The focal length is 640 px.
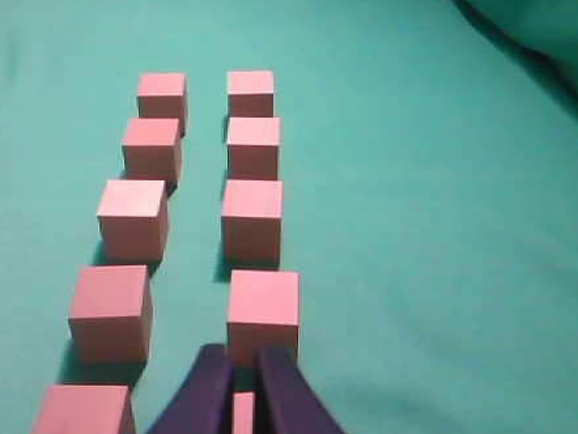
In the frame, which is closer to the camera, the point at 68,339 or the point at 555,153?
the point at 68,339

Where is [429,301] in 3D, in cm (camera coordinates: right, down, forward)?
(6.8, 4.1, 31.8)

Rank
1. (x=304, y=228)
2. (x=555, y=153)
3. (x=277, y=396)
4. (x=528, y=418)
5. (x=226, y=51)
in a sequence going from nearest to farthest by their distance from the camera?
1. (x=277, y=396)
2. (x=528, y=418)
3. (x=304, y=228)
4. (x=555, y=153)
5. (x=226, y=51)

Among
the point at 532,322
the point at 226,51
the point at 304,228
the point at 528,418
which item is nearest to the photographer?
the point at 528,418

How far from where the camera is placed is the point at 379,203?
37.9 centimetres

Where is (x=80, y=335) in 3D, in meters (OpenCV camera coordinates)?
(-0.087, 0.049, 0.265)

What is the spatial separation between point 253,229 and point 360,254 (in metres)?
0.06

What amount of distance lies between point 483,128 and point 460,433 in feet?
0.81

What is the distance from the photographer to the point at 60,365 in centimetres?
27.6

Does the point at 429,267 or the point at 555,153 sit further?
the point at 555,153

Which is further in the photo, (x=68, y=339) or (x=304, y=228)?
(x=304, y=228)

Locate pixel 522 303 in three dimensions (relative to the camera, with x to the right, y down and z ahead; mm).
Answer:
(111, 42, 320)

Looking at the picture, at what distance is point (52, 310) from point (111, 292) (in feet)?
0.16

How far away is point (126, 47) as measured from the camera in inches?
21.19

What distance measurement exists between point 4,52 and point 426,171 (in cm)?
36.2

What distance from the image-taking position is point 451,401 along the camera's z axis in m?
0.27

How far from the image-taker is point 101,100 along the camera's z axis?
46.5 cm

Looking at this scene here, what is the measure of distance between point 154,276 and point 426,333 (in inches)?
5.29

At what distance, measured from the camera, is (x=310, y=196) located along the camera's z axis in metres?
0.38

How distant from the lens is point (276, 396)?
0.313 ft

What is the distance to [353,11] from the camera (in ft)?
2.01

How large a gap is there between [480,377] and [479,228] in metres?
0.10

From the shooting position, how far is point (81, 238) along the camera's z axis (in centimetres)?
34.3
